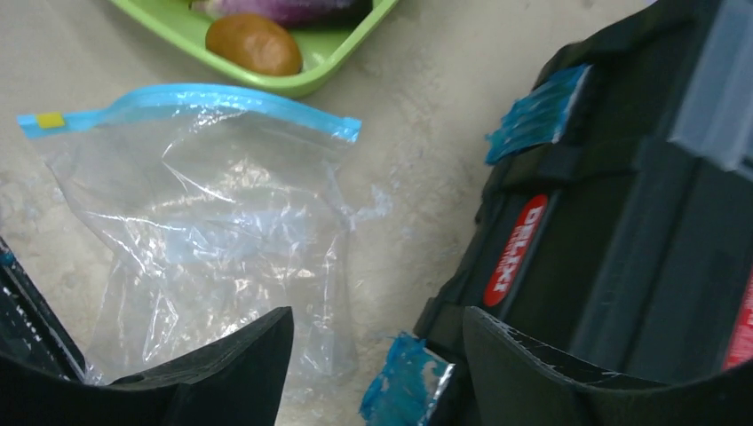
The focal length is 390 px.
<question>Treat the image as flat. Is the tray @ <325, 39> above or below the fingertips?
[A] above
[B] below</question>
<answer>A</answer>
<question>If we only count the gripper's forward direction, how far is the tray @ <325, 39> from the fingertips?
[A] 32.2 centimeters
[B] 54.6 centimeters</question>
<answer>A</answer>
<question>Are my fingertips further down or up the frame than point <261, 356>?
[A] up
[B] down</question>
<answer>A</answer>
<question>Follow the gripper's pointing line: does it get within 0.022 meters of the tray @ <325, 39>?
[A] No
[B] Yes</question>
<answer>A</answer>
